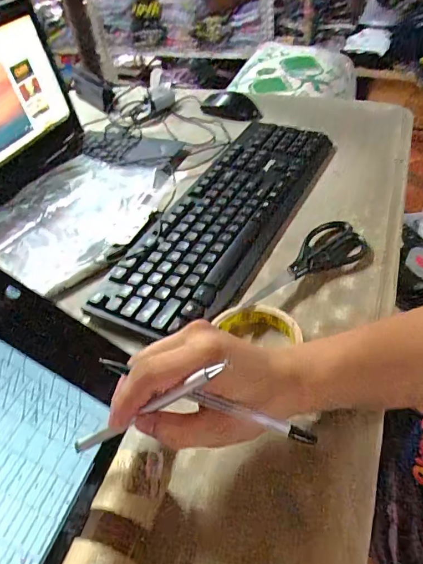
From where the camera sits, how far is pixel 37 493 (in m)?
0.260

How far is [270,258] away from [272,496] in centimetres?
26.0

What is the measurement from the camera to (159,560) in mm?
272

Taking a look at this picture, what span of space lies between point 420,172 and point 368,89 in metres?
0.477

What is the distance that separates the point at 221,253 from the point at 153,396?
24.7 cm

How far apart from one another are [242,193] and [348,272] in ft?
0.594

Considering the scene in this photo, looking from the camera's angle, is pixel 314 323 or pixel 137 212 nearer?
pixel 314 323

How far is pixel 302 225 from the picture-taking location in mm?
523

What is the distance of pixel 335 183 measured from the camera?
0.583 metres

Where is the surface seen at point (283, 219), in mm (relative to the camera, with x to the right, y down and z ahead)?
(91, -79, 525)

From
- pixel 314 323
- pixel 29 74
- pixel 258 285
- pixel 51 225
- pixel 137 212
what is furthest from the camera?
pixel 29 74

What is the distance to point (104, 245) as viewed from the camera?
0.511 m

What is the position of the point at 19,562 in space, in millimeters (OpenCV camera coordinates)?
(-110, 160, 239)

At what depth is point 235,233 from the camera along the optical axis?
49.7cm

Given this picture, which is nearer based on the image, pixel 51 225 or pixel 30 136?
pixel 51 225

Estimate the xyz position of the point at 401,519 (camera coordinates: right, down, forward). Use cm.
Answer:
(21.1, 26.3, 45.6)

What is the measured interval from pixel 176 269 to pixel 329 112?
1.738 feet

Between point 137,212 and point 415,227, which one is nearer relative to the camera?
point 137,212

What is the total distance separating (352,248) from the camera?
47.7 cm

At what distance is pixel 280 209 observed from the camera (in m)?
0.539

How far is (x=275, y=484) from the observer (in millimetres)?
305

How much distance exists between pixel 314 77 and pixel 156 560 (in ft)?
3.719

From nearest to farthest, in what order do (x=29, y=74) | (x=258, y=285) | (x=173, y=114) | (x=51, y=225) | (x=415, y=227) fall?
(x=258, y=285), (x=51, y=225), (x=29, y=74), (x=173, y=114), (x=415, y=227)
